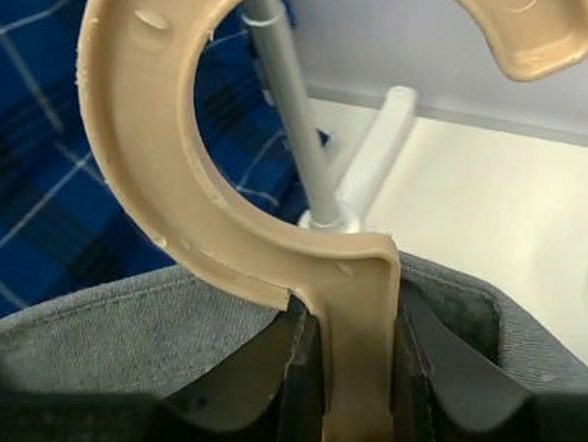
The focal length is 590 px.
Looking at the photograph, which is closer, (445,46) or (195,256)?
(195,256)

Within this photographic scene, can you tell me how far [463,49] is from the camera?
0.551 m

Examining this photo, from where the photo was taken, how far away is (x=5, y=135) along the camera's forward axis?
1.365 ft

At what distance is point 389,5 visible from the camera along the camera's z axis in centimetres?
54.4

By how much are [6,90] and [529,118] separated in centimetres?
46.4

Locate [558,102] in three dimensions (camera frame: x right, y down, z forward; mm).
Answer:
(259, -117, 554)

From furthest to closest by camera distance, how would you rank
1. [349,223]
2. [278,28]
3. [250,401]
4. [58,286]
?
[349,223], [58,286], [278,28], [250,401]

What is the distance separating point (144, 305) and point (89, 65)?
0.069m

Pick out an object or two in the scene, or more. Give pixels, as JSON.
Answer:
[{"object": "tan hanger", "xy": [360, 339]}]

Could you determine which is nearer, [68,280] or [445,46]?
[68,280]

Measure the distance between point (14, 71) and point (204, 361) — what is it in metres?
0.325

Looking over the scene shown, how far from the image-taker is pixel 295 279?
0.113m

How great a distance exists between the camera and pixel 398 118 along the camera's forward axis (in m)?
0.593

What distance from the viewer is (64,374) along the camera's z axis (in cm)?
14.3

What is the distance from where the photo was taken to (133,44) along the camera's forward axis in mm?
88

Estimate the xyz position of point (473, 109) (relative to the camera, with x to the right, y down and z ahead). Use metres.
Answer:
(0.189, -0.117, 0.603)

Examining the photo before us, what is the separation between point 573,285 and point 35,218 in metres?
0.428

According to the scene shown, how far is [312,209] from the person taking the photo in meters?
0.489
